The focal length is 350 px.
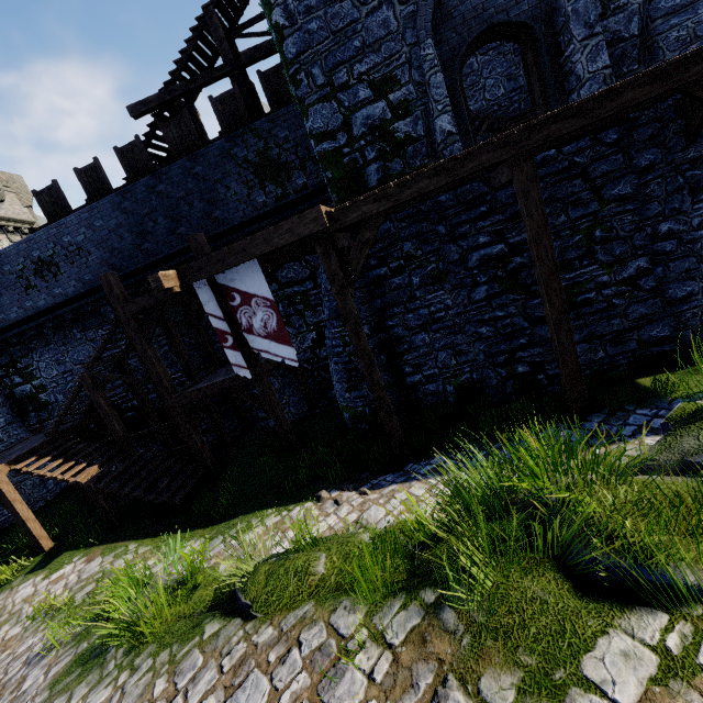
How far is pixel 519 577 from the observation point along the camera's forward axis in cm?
252

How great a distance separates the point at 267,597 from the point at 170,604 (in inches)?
94.8

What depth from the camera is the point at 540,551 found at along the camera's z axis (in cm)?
270

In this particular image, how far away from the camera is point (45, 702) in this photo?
15.0 ft

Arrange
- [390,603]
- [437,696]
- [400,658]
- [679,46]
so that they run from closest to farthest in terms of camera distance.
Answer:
[437,696] < [400,658] < [390,603] < [679,46]

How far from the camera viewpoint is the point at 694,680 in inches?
66.9

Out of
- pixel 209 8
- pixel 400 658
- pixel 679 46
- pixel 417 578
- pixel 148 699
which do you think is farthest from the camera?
pixel 209 8

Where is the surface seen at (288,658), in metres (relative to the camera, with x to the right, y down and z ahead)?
(-0.55, 2.67, 3.06)

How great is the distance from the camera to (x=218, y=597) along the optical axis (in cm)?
504

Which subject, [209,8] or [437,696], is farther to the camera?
[209,8]

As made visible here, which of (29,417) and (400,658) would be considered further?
(29,417)

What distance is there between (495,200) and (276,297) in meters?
8.15

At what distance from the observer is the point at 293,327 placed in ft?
44.8

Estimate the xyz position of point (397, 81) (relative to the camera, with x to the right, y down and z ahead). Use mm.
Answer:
(1117, -6605, 8609)

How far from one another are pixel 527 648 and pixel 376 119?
1029 centimetres

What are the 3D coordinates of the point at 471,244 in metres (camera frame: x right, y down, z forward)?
(3.04, -2.71, 8.89)

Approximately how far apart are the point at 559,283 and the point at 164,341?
13978mm

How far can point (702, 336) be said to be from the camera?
8094mm

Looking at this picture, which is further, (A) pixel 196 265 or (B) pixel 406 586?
(A) pixel 196 265

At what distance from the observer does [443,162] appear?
642 cm

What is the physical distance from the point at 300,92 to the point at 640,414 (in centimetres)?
1086

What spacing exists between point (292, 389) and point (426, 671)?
12.4 m

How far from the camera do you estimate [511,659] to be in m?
2.13
